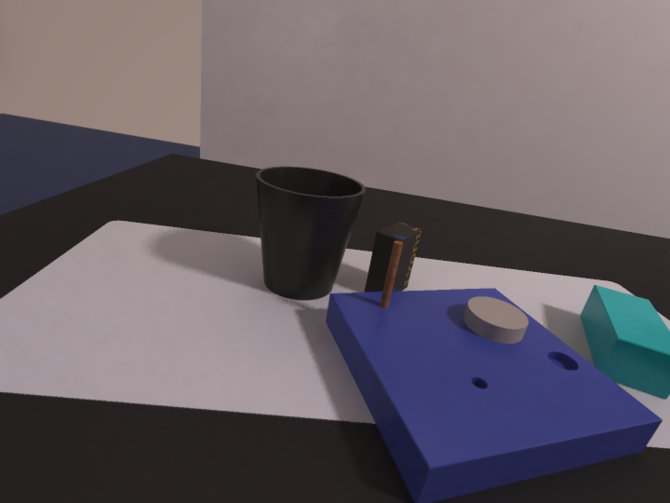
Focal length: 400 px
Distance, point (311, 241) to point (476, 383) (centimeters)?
14.1
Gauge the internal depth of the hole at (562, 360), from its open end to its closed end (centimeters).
0.6
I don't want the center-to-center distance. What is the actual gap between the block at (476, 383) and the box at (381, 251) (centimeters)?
2.1
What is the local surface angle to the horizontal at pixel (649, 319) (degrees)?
0
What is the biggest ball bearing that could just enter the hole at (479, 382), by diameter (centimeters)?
0.9
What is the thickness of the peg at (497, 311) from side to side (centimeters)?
4.0
